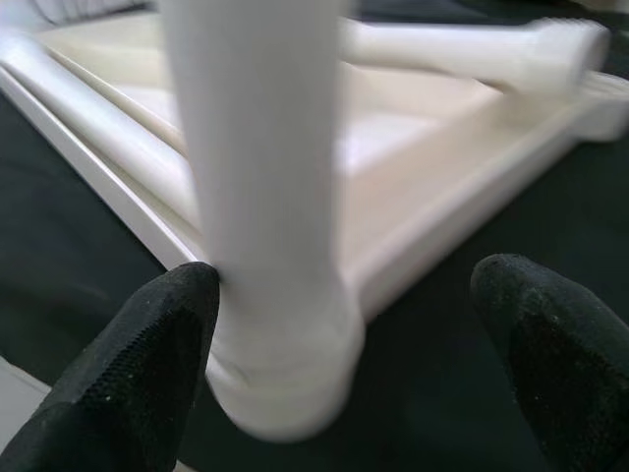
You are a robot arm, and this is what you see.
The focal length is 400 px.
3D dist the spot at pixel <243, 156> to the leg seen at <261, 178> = 0.5 centimetres
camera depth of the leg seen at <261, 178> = 7.5 centimetres
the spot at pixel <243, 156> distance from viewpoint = 7.2 centimetres
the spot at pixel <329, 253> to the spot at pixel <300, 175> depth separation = 2.2 centimetres
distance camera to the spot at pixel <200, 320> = 7.9 centimetres
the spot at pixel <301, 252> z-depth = 8.9 centimetres
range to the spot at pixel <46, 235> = 21.2 centimetres
